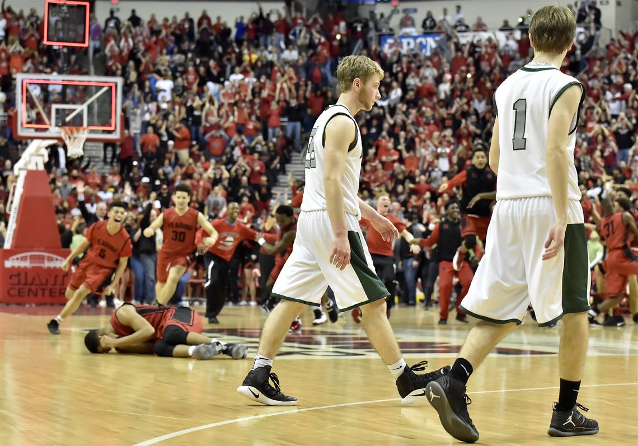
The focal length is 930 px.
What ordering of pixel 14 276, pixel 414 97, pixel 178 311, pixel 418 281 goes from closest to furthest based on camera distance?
pixel 178 311, pixel 14 276, pixel 418 281, pixel 414 97

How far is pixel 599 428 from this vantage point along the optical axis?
217 inches

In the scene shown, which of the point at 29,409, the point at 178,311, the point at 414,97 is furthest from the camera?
the point at 414,97

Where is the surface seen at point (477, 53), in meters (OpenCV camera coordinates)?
(5.53, -5.91, 32.53)

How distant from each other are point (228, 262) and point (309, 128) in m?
15.6

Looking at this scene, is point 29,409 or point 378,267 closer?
point 29,409

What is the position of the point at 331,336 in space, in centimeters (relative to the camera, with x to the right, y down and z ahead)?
(17, 155, 1278)

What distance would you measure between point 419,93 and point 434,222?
1018 cm

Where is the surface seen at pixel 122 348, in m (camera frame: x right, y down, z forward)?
(-2.08, 1.33, 9.88)

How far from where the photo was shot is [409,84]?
3134cm

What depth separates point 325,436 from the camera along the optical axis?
5.25 meters

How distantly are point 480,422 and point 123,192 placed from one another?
20047 mm

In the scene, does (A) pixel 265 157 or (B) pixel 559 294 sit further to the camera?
(A) pixel 265 157

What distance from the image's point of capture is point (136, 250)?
20.5 m

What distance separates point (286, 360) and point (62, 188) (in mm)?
15749

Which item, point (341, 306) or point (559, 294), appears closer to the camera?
point (559, 294)

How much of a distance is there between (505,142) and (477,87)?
25.9 m

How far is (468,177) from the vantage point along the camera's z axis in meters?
13.9

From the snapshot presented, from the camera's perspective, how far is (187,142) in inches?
1080

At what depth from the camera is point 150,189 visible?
2492cm

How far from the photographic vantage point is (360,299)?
629 cm

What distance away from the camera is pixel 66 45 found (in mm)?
19922

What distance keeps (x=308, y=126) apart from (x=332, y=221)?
79.1 feet
